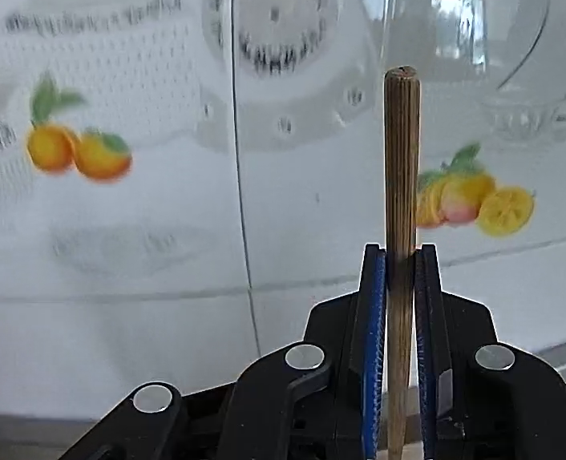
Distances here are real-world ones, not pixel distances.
> Judging from the image, how far is the point at (323, 205) from the point at (202, 76)?
10.3 centimeters
> Seen from the camera, which is farther off, the point at (202, 76) or the point at (237, 421)?
The point at (202, 76)
> Can you tell me which is farther away, the point at (183, 296) or the point at (124, 131)?
The point at (183, 296)
> How do the point at (323, 205) and the point at (73, 61) compare, which is closer to the camera?
The point at (73, 61)
> Calculate the distance from the point at (183, 296) to the point at (16, 191).
12.2 centimeters
> What's the distance from my viewpoint to the point at (16, 191)?
26.8 centimeters
> I'm wondering how far the point at (237, 421) is from the point at (73, 61).
23.1 centimeters
